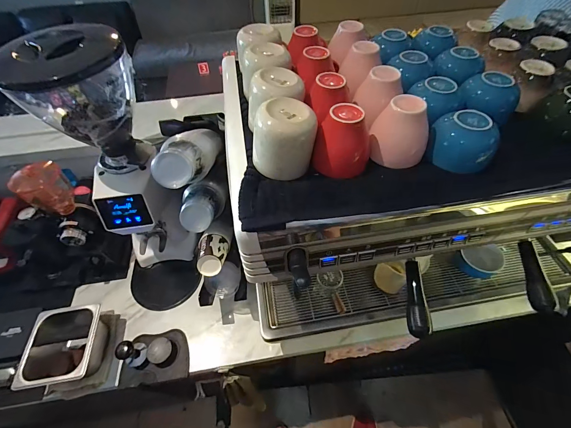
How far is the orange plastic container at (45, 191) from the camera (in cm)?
70.7
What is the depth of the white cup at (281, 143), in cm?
38.1
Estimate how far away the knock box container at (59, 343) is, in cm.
71.3
